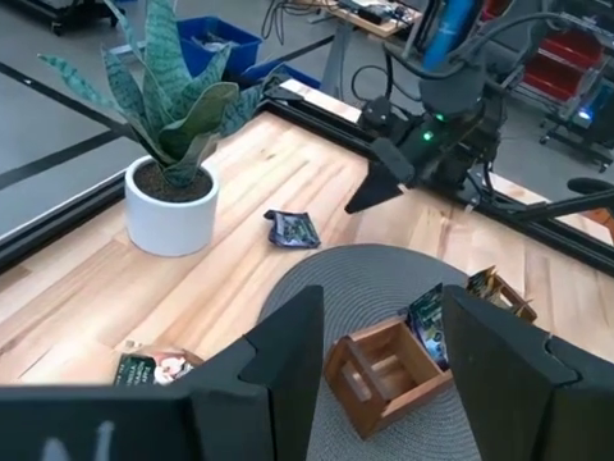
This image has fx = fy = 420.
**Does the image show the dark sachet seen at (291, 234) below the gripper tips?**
no

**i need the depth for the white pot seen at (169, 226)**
43.0cm

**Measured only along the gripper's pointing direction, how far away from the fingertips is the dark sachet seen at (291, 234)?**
40.9cm

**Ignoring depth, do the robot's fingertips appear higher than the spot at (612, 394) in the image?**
yes

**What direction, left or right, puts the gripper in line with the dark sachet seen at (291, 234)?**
left

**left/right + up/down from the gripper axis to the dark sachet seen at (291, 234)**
left 8.5cm, down 12.9cm

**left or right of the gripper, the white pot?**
left

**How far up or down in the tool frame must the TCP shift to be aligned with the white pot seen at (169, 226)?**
down 8.3cm

